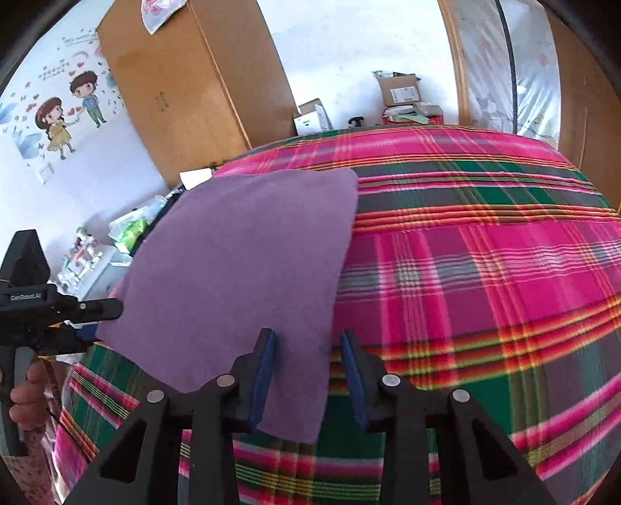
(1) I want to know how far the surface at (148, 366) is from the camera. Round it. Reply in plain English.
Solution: Measured from the camera, the surface at (148, 366) is 0.13 m away.
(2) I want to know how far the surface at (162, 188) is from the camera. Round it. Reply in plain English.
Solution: Measured from the camera, the surface at (162, 188) is 1.34 m away.
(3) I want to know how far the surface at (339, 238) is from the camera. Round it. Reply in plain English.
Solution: Measured from the camera, the surface at (339, 238) is 0.15 m away.
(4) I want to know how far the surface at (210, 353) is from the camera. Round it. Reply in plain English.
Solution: Measured from the camera, the surface at (210, 353) is 0.12 m away.
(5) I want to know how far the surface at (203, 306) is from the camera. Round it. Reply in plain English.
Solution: Measured from the camera, the surface at (203, 306) is 0.14 m away.
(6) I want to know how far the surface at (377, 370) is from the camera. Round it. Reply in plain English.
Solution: Measured from the camera, the surface at (377, 370) is 0.08 m away.
